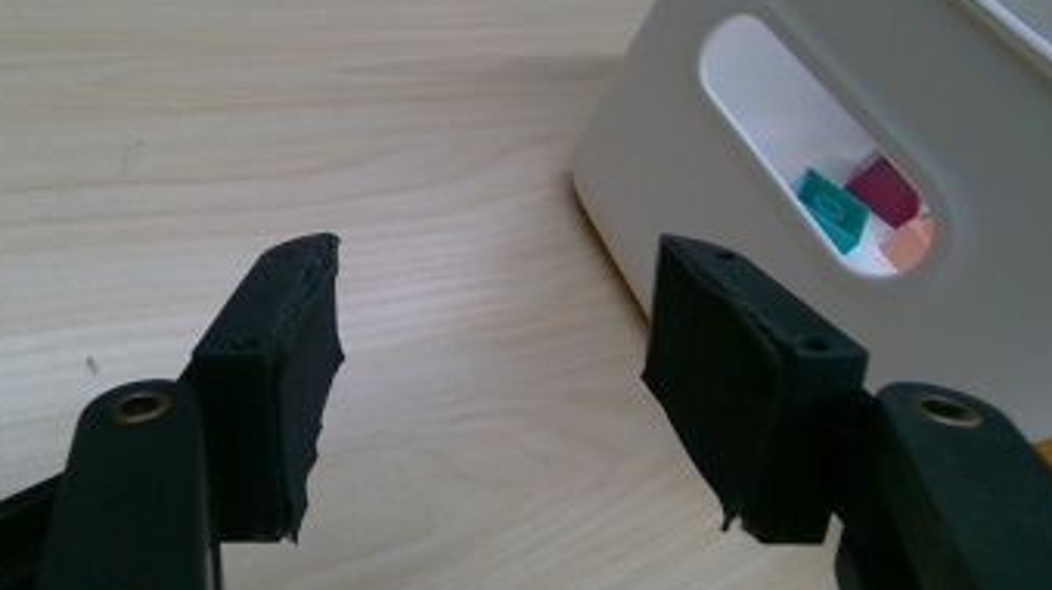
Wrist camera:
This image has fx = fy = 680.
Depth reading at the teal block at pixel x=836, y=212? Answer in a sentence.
The range from the camera to the teal block at pixel x=836, y=212 is 32 centimetres.

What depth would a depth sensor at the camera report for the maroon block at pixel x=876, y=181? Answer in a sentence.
Relative to the camera, the maroon block at pixel x=876, y=181 sits at a depth of 34 centimetres.

